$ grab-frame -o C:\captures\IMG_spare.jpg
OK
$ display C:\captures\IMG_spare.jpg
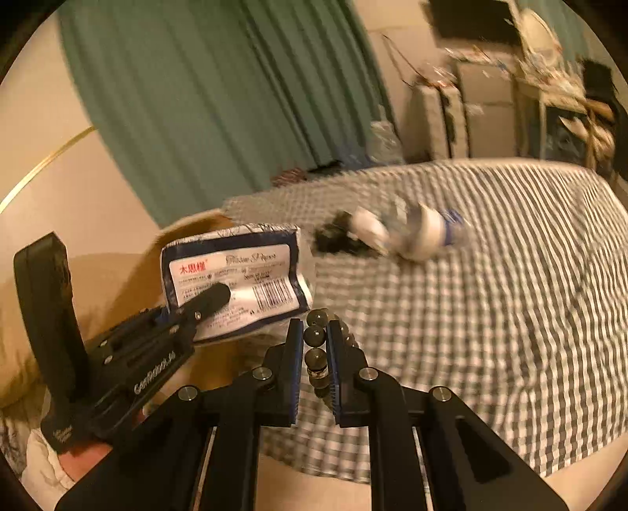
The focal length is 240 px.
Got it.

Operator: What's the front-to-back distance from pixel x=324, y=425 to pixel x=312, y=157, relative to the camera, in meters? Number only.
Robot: 1.84
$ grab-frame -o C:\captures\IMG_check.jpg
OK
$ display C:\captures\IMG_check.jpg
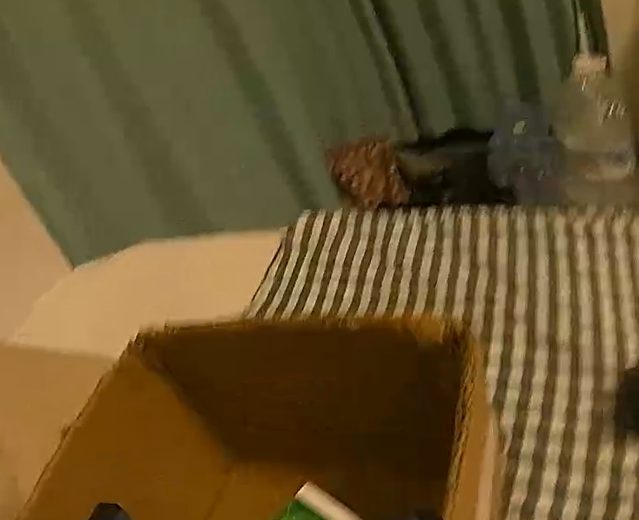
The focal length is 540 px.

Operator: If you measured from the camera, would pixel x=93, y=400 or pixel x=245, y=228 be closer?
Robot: pixel x=93, y=400
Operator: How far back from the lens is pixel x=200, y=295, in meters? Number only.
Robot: 0.58
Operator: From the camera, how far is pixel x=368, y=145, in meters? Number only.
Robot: 1.83
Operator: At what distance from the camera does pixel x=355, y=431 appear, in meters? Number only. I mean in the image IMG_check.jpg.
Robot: 0.31
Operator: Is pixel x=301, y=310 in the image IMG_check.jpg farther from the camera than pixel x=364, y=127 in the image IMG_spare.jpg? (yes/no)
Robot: No.
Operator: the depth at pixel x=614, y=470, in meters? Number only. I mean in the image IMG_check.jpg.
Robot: 0.28
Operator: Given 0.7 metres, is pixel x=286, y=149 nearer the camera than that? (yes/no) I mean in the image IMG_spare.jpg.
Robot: No.
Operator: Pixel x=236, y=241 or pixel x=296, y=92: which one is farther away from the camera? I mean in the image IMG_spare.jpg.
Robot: pixel x=296, y=92
